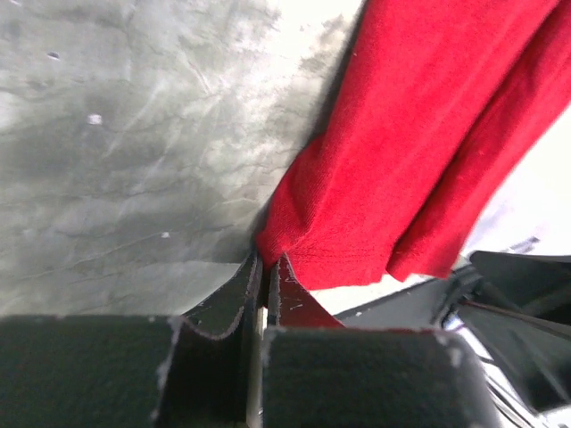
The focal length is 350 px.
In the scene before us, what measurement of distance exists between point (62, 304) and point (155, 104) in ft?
0.22

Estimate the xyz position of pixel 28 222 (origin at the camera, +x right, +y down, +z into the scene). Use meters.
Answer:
(-0.064, 0.002, 0.086)

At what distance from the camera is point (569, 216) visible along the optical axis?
62.8 centimetres

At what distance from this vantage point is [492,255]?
0.31m

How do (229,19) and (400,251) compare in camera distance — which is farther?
(400,251)

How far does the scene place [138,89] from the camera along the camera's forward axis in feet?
0.28

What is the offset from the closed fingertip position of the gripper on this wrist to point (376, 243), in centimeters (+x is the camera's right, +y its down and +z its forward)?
(6.0, -0.2, 5.5)

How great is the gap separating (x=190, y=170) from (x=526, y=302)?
12.98 inches

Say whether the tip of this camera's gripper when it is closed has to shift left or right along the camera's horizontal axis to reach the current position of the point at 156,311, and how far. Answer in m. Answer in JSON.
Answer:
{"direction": "left", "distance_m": 0.043}

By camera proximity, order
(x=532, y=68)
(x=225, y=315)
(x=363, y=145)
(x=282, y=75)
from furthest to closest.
(x=532, y=68)
(x=363, y=145)
(x=282, y=75)
(x=225, y=315)

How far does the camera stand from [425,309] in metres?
0.38

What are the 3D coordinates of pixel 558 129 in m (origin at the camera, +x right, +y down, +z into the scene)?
(0.262, -0.082, 0.329)

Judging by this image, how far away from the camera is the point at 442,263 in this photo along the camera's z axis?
0.882 feet

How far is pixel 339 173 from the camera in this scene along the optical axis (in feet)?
0.49

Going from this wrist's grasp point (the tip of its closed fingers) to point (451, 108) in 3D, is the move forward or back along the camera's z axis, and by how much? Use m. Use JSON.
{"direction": "forward", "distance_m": 0.024}

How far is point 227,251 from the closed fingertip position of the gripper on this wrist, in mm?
20

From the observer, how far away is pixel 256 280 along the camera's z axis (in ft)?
0.36

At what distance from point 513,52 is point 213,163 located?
0.574 feet

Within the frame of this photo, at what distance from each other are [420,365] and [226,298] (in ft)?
0.22

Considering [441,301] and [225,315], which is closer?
[225,315]

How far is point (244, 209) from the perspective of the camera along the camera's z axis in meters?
0.13

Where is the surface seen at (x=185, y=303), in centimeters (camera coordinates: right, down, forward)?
(-4.0, 3.5, 14.0)

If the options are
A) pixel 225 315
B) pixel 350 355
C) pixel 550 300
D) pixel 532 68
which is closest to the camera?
pixel 350 355

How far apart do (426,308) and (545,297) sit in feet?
0.38

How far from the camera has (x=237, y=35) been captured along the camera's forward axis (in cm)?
9.2

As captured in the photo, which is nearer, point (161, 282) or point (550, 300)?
point (161, 282)
